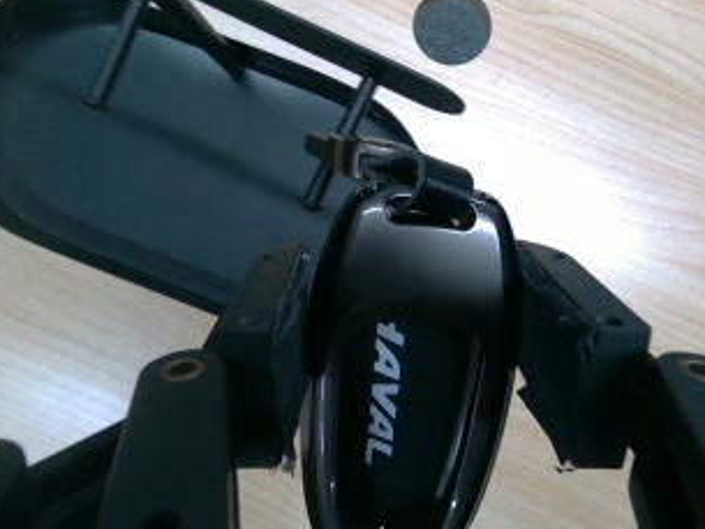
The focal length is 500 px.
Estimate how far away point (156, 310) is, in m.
0.323
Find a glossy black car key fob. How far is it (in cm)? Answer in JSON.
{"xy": [407, 366], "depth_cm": 9.0}
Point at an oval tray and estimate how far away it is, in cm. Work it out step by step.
Location: (49, 123)
Edge pixels: (94, 264), (181, 43)
Size in pixels = sqrt((181 - 94)^2 + (264 - 43)^2) = 238 px
Physical size ≈ 15.1 cm
Distance from the camera = focal length * physical size / size in pixels = 500 * 15.1 / 238 = 31.7 cm
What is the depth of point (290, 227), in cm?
32.0
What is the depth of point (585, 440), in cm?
7.5
